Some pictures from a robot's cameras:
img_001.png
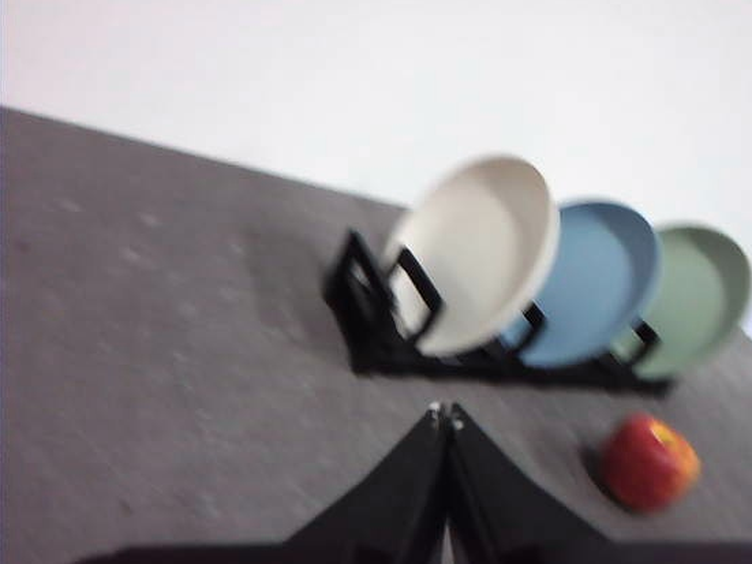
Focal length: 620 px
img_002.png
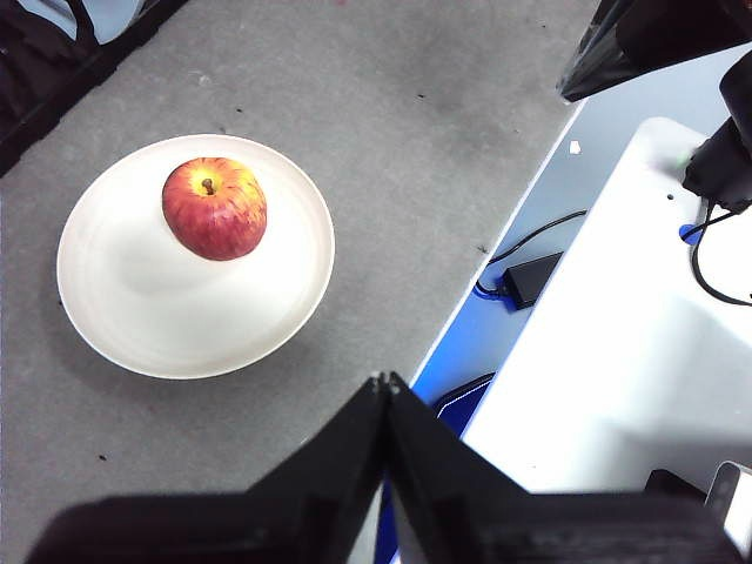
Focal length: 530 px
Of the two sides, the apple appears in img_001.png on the right.
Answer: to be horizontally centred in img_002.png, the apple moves right.
